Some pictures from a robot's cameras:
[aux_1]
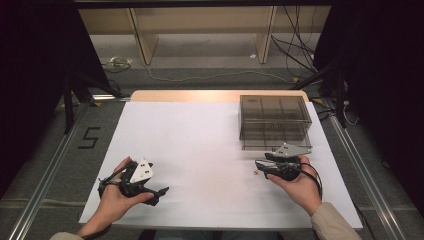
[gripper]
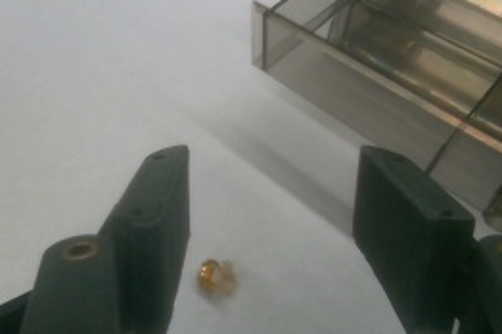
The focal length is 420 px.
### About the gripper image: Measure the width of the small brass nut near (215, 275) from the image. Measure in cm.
About 1.4 cm across.

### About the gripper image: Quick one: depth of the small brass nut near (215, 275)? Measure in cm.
It's about 14.8 cm away.

